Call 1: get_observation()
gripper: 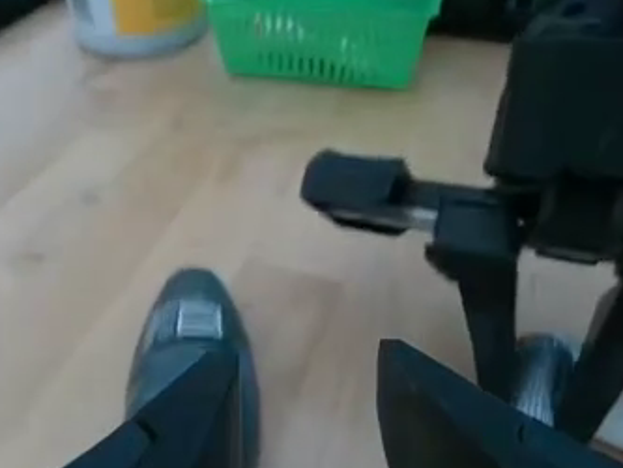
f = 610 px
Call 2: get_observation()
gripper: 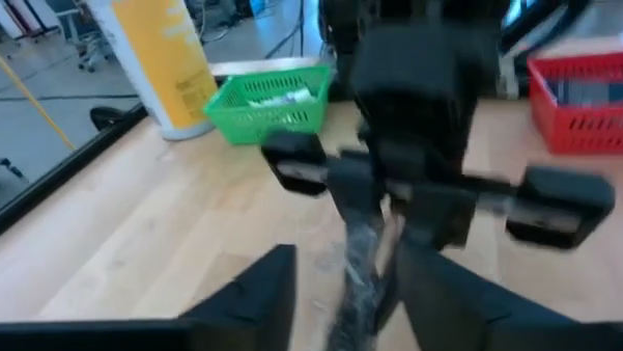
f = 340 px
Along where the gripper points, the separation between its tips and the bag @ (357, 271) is 3.2 cm.
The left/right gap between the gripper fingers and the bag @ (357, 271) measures 1.0 cm right.
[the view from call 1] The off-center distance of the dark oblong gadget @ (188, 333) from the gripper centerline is 3.1 cm left.
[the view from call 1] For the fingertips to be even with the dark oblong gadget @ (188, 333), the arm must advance 9.0 cm.
